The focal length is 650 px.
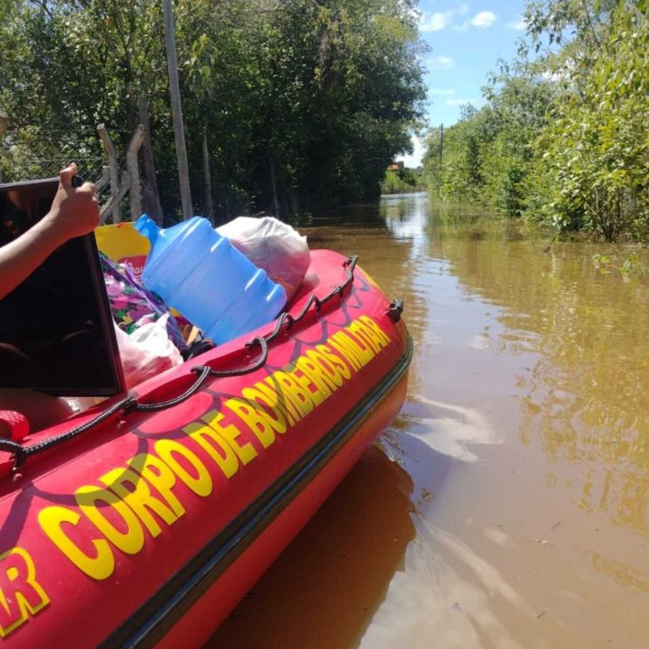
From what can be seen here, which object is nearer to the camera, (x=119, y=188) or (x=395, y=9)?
(x=119, y=188)

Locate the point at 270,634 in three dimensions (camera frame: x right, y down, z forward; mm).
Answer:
(-175, 1008, 2100)

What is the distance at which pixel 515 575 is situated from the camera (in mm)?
2330

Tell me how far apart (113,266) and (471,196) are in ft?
92.1

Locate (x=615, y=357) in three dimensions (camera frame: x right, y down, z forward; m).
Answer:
(2.07, 0.24, 4.60)

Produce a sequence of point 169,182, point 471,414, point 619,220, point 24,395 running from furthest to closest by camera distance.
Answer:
1. point 169,182
2. point 619,220
3. point 471,414
4. point 24,395

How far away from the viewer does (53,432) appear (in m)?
1.72

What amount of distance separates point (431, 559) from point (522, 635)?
1.58 ft

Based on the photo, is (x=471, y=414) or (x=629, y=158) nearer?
(x=471, y=414)

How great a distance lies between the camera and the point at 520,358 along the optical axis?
4.66 meters

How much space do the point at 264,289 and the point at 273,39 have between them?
16671 millimetres

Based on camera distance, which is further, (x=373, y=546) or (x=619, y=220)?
(x=619, y=220)

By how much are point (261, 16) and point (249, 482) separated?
16972mm

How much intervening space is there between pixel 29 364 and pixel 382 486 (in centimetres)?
170

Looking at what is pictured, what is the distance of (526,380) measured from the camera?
422 centimetres

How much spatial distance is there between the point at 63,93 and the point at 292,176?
11.8 metres

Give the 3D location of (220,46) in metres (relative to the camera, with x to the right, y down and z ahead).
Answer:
(-2.11, -5.63, 13.05)

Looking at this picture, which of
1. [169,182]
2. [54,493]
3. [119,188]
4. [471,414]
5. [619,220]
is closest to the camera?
[54,493]

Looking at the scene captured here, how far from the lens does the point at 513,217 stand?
18969 mm

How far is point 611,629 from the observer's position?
2.07 metres

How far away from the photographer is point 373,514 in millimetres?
2789

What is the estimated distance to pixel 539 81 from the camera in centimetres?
2225

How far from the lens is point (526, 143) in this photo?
62.2ft
